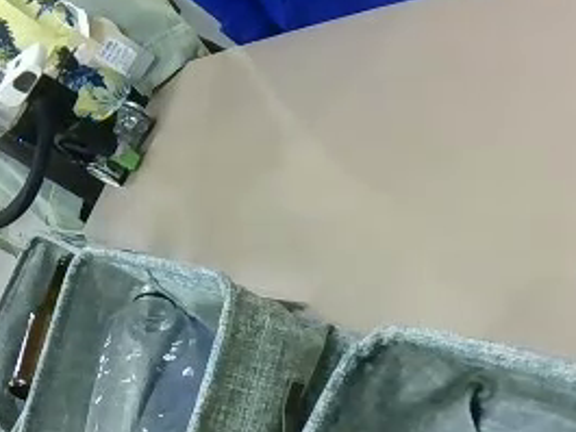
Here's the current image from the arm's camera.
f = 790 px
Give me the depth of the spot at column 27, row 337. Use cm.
91.1 cm.
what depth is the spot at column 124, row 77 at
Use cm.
113.0 cm.
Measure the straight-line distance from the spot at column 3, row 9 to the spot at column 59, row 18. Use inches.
3.8 in.
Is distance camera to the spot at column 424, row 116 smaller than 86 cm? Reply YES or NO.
YES.
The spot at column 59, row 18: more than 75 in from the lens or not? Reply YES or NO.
NO.
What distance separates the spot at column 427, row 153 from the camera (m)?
0.563 m.
